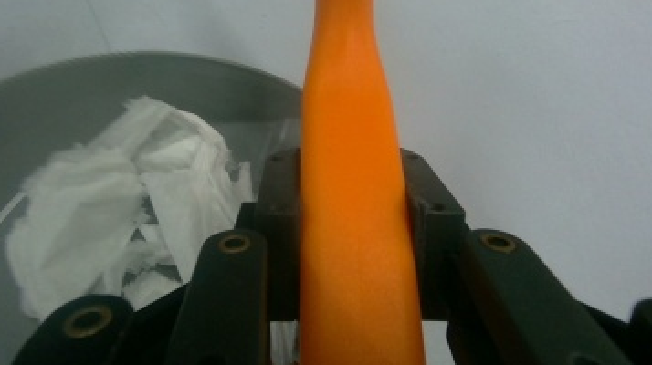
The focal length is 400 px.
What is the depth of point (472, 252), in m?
0.07
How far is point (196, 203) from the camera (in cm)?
15.0
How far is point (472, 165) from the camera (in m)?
0.17
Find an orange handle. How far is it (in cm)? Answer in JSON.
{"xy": [362, 327], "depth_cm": 6.9}
